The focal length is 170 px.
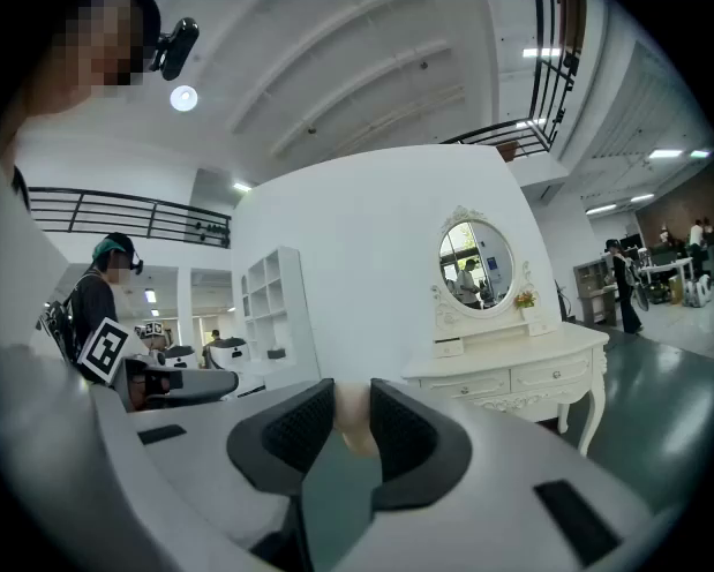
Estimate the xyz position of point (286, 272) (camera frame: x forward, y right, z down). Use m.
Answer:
(1.653, -0.696, -0.133)

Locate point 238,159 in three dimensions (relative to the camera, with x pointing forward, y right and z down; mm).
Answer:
(3285, -2928, -3158)

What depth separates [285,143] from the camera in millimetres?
3651

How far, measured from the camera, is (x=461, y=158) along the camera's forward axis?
1052mm

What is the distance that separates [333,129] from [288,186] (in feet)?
10.958

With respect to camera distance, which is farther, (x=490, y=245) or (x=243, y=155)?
(x=243, y=155)

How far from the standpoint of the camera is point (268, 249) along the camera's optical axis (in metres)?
2.203

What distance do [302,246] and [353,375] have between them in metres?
1.406

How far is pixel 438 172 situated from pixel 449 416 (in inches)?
61.01

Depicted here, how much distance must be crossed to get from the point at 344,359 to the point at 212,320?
3416 millimetres

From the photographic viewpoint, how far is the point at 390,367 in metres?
1.263

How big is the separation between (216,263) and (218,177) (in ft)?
7.876

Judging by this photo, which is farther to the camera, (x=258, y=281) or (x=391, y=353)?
(x=258, y=281)

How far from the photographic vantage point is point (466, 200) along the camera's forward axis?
104.5 cm

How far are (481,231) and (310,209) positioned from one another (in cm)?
163.6

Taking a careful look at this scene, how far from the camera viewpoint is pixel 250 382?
111.2cm

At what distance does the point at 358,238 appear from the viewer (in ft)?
4.844

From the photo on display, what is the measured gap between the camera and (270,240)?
2.188 m

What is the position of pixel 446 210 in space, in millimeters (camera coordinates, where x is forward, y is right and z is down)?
(1116, 641, -541)

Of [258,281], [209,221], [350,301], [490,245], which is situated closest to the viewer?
[490,245]

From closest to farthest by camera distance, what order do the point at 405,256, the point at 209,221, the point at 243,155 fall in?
1. the point at 405,256
2. the point at 209,221
3. the point at 243,155

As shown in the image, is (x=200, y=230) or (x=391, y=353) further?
(x=200, y=230)

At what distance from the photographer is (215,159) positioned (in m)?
2.934
